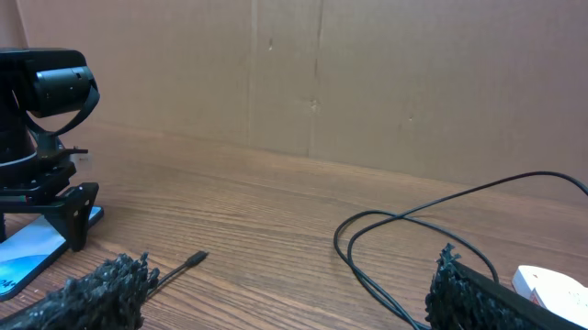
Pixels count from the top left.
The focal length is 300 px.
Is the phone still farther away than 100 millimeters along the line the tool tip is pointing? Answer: yes
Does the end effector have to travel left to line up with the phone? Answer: yes
